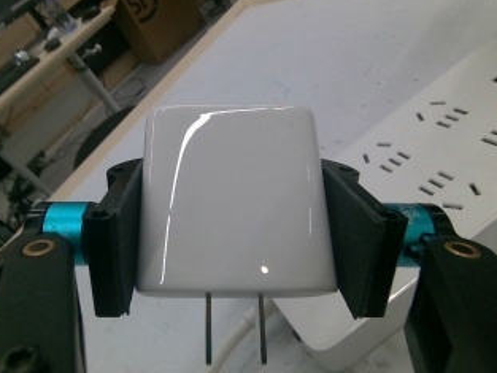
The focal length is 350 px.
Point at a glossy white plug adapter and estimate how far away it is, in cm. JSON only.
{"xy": [234, 226], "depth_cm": 7.6}
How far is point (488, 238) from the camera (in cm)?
15.6
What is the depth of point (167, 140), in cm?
8.4
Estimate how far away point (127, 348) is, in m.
0.233
